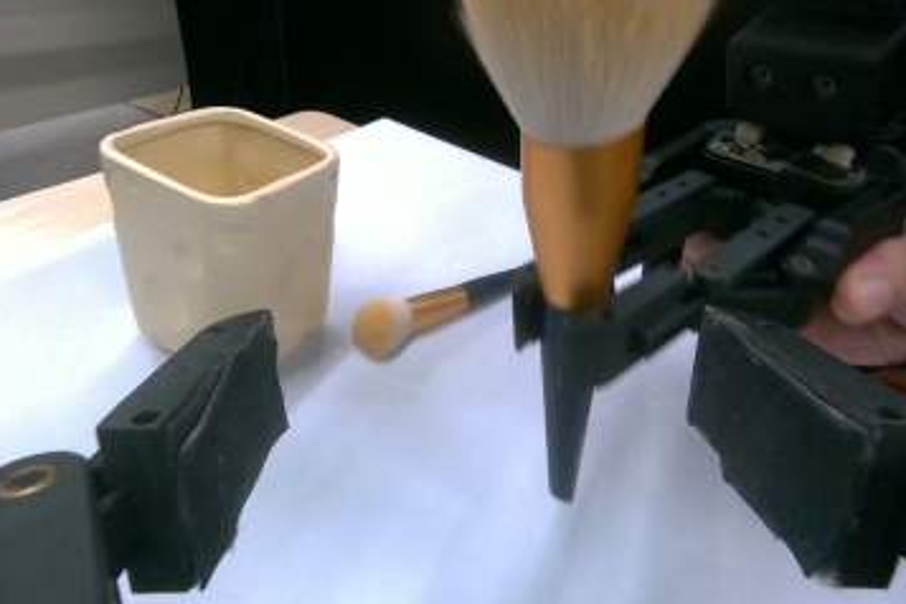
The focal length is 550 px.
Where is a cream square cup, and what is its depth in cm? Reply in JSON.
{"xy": [219, 178], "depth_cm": 29.5}
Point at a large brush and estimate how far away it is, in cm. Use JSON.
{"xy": [579, 57], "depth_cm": 10.5}
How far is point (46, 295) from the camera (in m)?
0.31
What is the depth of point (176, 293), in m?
0.24
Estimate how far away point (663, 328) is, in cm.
14.6
